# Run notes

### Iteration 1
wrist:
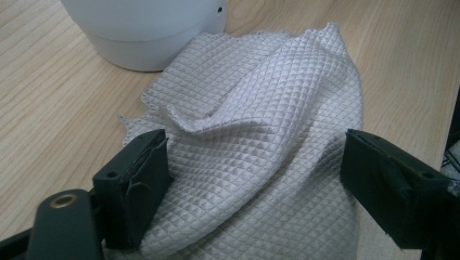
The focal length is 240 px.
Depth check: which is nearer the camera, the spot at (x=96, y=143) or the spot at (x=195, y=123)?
the spot at (x=195, y=123)


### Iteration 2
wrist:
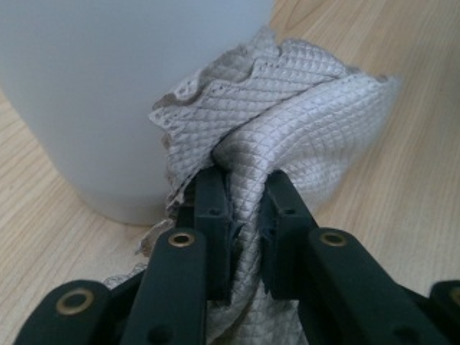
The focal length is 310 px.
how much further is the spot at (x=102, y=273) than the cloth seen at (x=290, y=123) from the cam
2.7 cm


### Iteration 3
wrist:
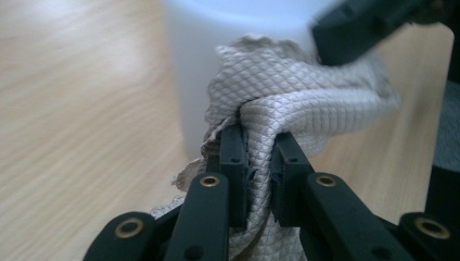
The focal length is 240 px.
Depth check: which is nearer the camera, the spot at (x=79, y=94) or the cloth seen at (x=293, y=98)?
the cloth seen at (x=293, y=98)

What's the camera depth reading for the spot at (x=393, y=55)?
28.9 cm

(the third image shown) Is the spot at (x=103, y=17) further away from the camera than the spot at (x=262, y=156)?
yes

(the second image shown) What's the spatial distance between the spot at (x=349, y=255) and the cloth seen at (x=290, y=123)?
4.2 cm


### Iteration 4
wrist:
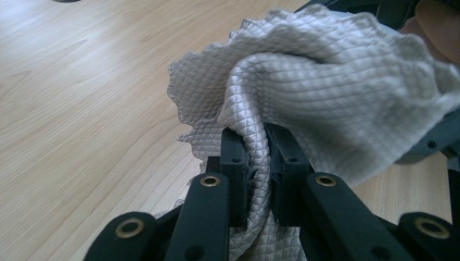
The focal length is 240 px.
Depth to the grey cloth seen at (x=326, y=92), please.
9.8 cm

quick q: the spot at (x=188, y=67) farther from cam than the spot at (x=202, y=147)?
no

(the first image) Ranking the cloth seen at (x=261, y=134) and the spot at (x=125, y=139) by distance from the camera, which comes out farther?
the spot at (x=125, y=139)

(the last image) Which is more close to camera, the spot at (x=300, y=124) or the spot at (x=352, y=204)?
the spot at (x=352, y=204)

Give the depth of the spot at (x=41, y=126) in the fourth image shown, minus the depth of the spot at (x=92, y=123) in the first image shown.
8.6 cm

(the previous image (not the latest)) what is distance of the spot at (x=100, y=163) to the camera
17.5 cm

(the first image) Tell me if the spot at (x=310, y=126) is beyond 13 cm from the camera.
no

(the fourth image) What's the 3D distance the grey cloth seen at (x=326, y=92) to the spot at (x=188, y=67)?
6.1 cm

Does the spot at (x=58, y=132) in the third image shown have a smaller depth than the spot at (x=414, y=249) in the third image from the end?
no

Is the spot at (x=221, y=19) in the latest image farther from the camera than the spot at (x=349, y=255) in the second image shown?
yes

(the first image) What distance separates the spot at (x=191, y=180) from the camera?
8.0 cm

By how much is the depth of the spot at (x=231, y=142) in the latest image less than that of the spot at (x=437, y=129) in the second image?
8.8 cm

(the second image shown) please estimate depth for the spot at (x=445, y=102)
19.0 cm

